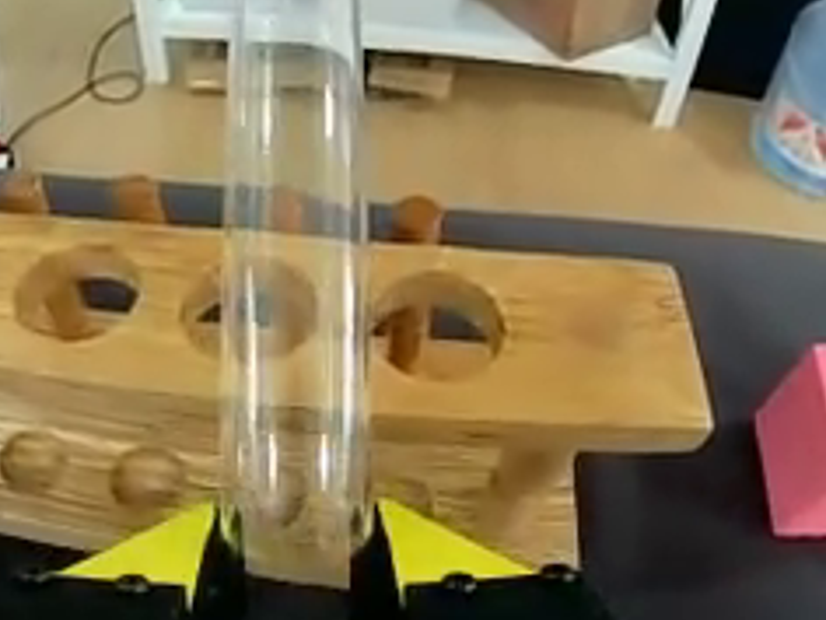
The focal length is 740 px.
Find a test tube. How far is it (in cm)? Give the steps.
Location: (299, 502)
Endpoints: (222, 503), (365, 502)
Size in pixels = √((365 - 222)² + (503 - 502)²) = 143 px
True size ≈ 2.0 cm
Distance from the camera = focal length × true size / size in pixels = 740 × 2.0 / 143 = 10.3 cm
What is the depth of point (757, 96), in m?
1.578
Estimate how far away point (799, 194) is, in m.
1.378
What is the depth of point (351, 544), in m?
0.101
